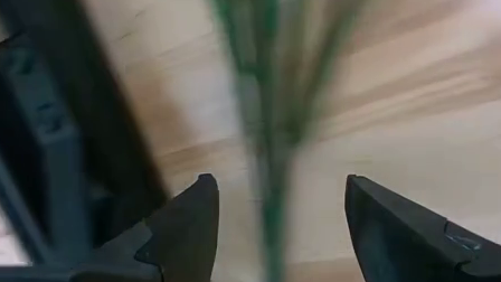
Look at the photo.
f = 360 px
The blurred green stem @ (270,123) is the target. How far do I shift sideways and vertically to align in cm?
0.4 centimeters to the left / 1.6 centimeters up.
